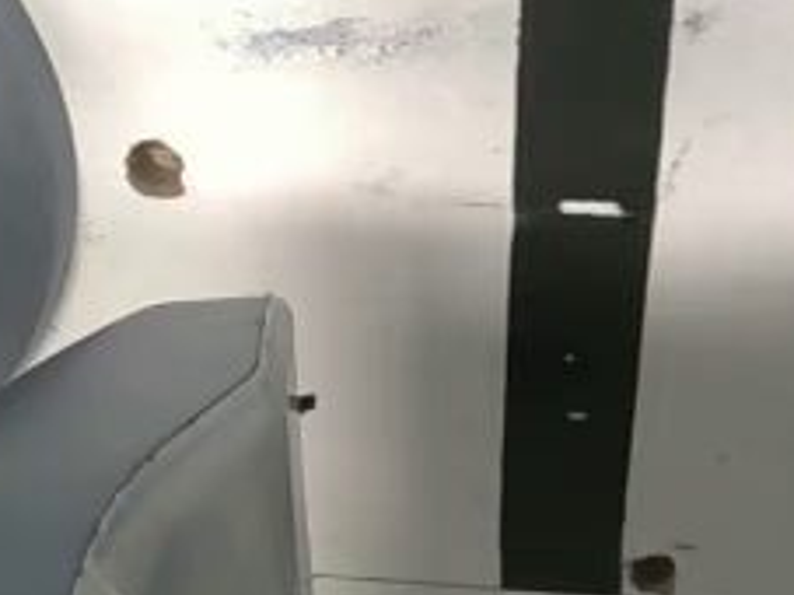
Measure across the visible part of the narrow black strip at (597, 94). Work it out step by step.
True span ≈ 2.0 cm
Edge pixels: (516, 90), (663, 98)
Span in the image = √((663 - 516)² + (98 - 90)²) = 147 px
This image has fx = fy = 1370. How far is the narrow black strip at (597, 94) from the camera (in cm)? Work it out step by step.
Depth = focal length · true span / span in the image = 1370 · 2.0 / 147 = 18.6 cm
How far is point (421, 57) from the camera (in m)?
0.186
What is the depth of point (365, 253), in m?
0.202
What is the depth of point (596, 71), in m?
0.183
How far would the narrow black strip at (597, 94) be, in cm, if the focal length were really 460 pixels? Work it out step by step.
Depth = focal length · true span / span in the image = 460 · 2.0 / 147 = 6.3 cm
